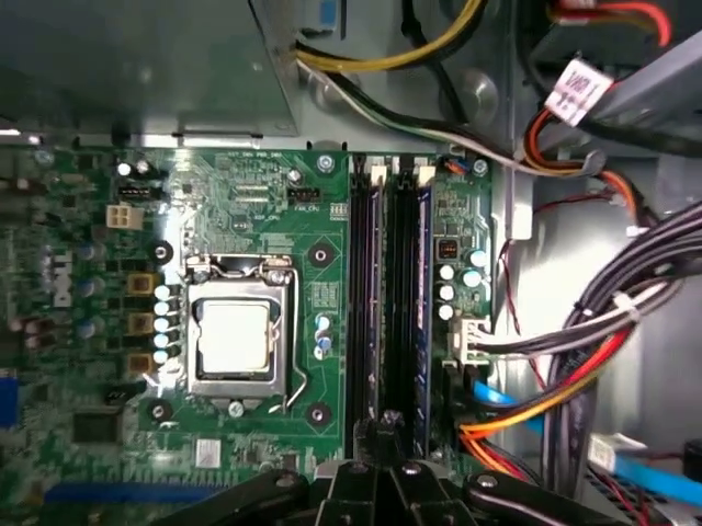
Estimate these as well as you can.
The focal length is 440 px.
* **the green motherboard located at (252, 197) distance from lens:** 0.205 meters
* **the silver processor socket located at (237, 335) distance from lens:** 0.199 meters
* **camera-nearest of the spot at (676, 239) and the spot at (584, 53):** the spot at (676, 239)
* **the spot at (489, 141) depth value:** 0.197 meters
* **more remote of the spot at (437, 507) and the spot at (145, 311):** the spot at (145, 311)
